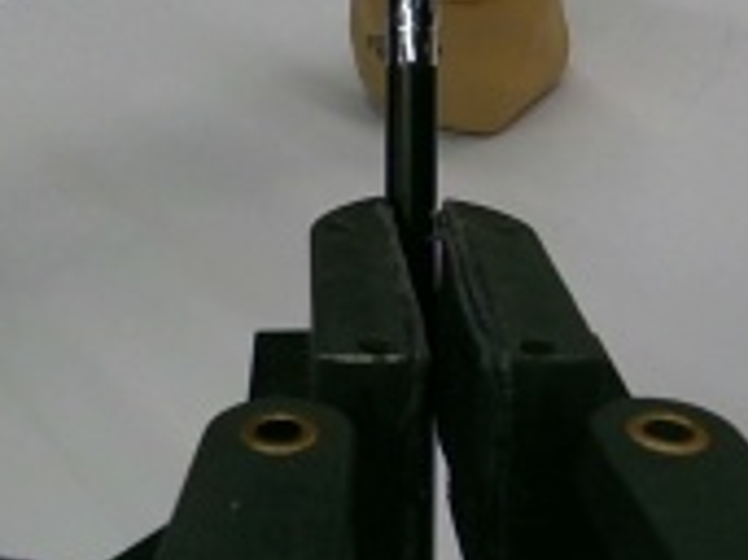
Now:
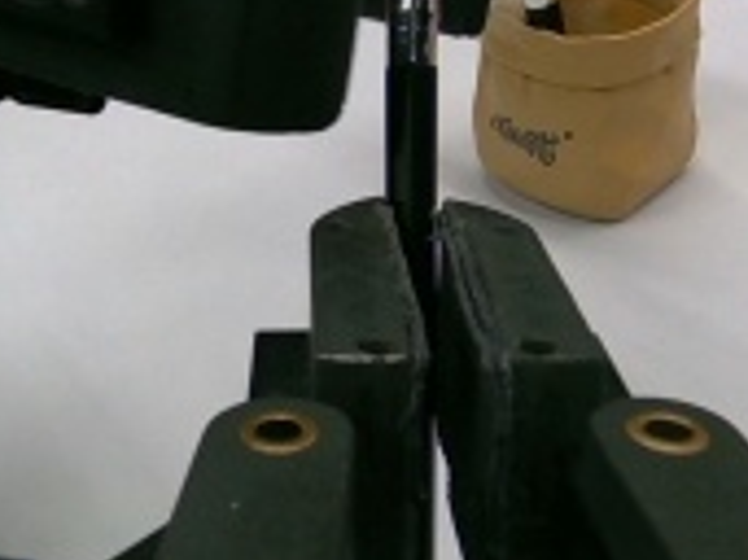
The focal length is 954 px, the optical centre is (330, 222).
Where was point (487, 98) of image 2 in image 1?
[361, 19]
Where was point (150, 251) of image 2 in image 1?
[36, 192]
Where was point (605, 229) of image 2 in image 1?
[481, 142]
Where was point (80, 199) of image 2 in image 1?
out of view
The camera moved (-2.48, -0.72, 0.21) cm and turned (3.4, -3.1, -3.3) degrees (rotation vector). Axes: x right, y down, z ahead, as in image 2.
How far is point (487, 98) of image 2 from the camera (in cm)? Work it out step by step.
Match in image 1: (361, 19)
Lens distortion: small
Without the rotation = (361, 19) rotated by (-3.4, 3.1, 3.3) degrees = (422, 80)
Shift in x = 422 - 487 = -65 px
Pixels from centre = 422 - 330 = 92 px
Depth = (focal length * move right - pixels from centre * move ahead) / shift = (954 * (-2.48) - 92 * 0.21) / (-65) = (-2365.92 - 19.32) / (-65) = -2385.24 / (-65) = 36.7 cm
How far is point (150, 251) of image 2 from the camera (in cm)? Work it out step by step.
Match in image 1: (36, 192)
Lens distortion: small
Without the rotation = (36, 192) rotated by (-3.4, 3.1, 3.3) degrees = (92, 233)
Shift in x = 92 - 150 = -58 px
Pixels from centre = 92 - 330 = -238 px
Depth = (focal length * move right - pixels from centre * move ahead) / shift = (954 * (-2.48) - (-238) * 0.21) / (-58) = (-2365.92 - (-49.98)) / (-58) = -2315.94 / (-58) = 39.9 cm
